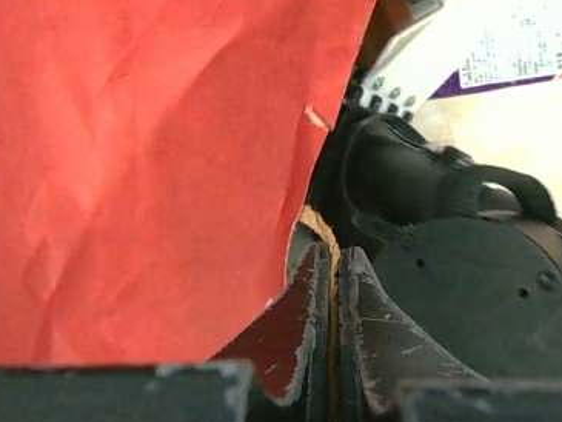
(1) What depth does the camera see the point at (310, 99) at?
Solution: About 17 centimetres.
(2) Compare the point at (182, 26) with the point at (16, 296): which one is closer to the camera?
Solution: The point at (182, 26).
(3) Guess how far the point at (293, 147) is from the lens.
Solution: About 17 centimetres.
